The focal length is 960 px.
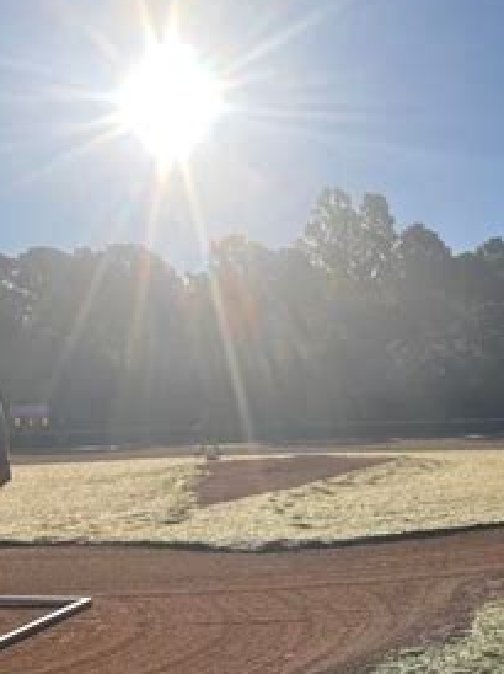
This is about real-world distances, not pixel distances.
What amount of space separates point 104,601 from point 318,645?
220 cm

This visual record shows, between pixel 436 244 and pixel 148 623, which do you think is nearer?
pixel 148 623

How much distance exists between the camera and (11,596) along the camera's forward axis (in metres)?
7.50

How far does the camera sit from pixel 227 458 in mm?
25678

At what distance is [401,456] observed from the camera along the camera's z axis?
24.5 meters

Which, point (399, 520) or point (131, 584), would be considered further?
point (399, 520)

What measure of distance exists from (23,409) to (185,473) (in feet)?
89.5

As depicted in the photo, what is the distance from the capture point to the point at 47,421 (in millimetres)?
47767

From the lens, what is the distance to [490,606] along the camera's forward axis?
7.10 metres

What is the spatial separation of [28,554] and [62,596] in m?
2.70

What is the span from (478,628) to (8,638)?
10.2 ft

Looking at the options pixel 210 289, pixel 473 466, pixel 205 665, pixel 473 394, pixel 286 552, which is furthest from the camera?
pixel 210 289

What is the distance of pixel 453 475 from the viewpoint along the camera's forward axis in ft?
61.2

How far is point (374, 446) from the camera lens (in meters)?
33.8

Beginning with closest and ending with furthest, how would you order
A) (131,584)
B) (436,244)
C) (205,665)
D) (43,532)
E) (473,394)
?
(205,665)
(131,584)
(43,532)
(473,394)
(436,244)

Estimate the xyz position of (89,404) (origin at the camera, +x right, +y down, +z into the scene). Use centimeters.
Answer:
(-853, 368, 5128)

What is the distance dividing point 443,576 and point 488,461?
15.2m

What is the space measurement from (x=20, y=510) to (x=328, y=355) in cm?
3813

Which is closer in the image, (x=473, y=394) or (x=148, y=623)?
(x=148, y=623)

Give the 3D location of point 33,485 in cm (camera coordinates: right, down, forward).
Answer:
(-430, 297, 1906)

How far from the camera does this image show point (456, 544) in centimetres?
1004

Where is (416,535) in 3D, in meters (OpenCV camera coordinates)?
(1.85, 2.23, 10.51)

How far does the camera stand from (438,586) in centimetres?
790
